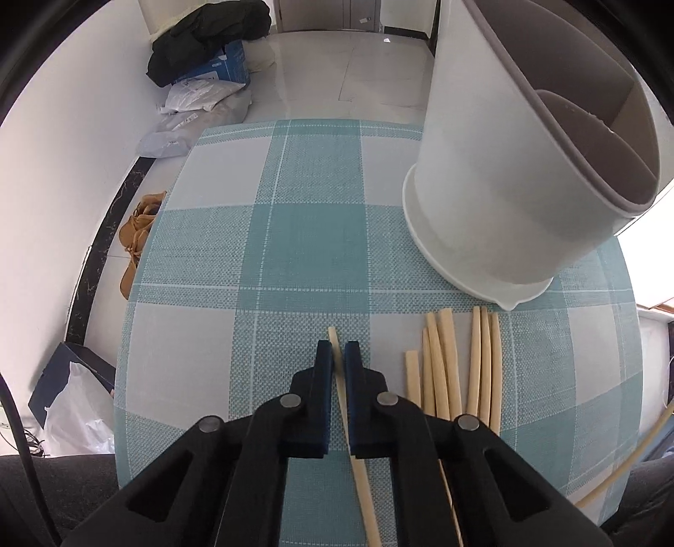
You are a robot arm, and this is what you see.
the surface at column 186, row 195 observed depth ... 0.163 meters
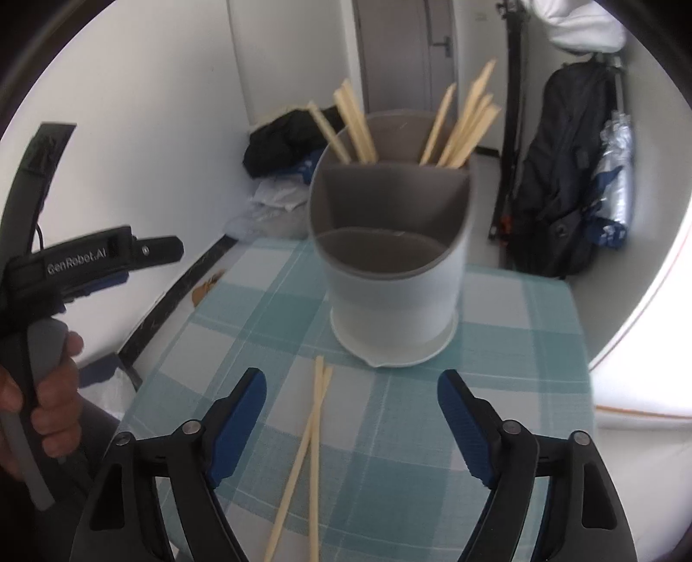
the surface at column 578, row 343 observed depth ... 0.203 meters
